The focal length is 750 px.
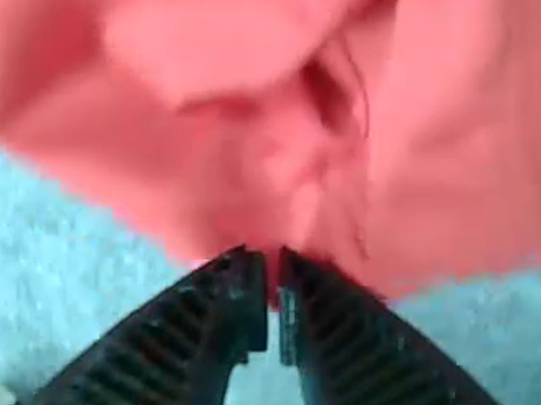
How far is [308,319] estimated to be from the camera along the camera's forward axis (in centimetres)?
11.7

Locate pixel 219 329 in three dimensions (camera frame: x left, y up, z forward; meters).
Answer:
(0.008, -0.019, 0.115)

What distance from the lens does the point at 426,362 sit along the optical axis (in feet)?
0.338

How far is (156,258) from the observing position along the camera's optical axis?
21.3 cm

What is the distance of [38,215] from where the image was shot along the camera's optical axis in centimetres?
21.4

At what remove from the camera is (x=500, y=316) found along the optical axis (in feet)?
0.673

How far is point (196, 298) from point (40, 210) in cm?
10.6

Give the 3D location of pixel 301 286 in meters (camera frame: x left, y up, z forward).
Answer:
(-0.005, -0.014, 0.126)

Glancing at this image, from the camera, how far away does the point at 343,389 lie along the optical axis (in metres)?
0.100

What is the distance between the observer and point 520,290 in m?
0.198

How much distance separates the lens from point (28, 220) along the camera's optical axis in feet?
0.706

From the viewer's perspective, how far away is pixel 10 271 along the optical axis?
0.747 ft

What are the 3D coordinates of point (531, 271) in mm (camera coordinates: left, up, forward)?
(-68, -18, 193)
